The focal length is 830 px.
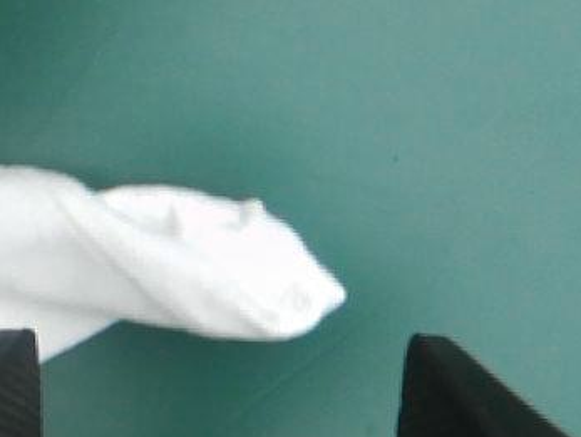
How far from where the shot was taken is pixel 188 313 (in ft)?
0.597

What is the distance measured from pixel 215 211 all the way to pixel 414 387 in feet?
0.258

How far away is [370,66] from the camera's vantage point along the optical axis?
0.641ft

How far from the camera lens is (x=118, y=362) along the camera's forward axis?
0.191 meters

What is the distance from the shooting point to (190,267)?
0.179 m

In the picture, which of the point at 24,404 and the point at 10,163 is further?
the point at 10,163

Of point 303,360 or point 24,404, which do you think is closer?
point 24,404

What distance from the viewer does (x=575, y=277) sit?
201mm

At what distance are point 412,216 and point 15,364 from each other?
0.114 metres

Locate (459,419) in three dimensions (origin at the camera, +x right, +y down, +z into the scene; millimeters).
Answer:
(19, 23, 100)

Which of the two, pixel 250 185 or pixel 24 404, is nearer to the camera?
pixel 24 404

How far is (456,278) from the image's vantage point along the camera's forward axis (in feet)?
0.652

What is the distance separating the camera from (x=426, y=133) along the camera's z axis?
0.197 meters

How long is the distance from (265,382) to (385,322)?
31 millimetres

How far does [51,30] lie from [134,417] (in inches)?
3.63

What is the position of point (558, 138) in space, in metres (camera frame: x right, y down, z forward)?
(0.062, -0.019, 0.200)

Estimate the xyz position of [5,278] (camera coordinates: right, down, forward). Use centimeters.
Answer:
(-6.3, 1.3, 17.9)

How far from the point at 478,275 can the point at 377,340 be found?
0.091 feet

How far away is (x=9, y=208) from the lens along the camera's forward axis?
0.175 meters

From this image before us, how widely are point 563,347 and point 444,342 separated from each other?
0.303ft

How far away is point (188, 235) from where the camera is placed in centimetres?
18.1
